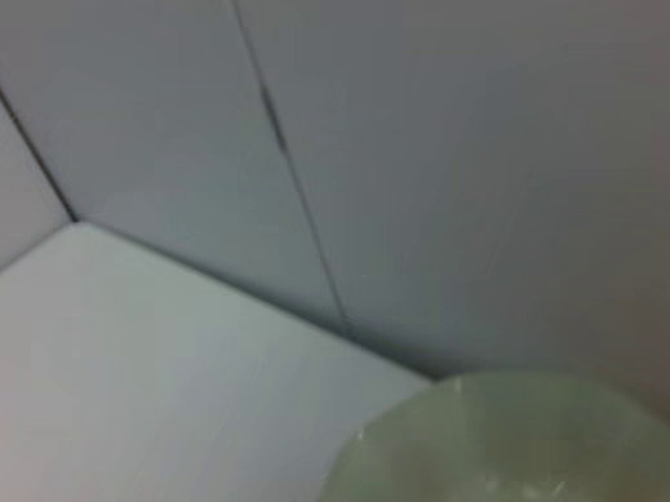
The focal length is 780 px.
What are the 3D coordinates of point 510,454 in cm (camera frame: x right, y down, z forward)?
(10.6, 12.3, 47.3)

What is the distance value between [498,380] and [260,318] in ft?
0.815

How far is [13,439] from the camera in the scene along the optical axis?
62.2cm

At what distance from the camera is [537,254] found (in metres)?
0.430

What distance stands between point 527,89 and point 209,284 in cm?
41.6

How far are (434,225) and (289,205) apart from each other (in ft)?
0.430

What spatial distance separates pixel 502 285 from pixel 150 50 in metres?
0.290

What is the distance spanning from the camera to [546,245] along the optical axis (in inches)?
16.57

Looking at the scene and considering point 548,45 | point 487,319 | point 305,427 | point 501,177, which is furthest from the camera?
point 305,427

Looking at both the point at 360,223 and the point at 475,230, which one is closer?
the point at 475,230

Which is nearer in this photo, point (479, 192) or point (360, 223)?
point (479, 192)

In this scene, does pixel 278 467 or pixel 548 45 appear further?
pixel 278 467

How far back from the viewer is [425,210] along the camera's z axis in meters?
0.467

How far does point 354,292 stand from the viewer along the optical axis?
581 mm

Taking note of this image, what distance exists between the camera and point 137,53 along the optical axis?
22.02 inches

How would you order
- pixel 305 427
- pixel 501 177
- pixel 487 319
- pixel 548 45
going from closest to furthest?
pixel 548 45 < pixel 501 177 < pixel 487 319 < pixel 305 427

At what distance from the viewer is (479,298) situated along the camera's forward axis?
487 millimetres

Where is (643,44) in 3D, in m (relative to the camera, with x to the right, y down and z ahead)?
(0.122, -0.082, 0.313)

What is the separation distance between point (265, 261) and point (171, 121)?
0.135 m

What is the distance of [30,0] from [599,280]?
0.473m

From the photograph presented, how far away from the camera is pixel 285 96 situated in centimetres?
48.1

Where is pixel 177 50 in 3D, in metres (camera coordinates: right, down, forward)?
(-0.105, -0.134, 0.525)

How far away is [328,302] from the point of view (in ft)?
2.027
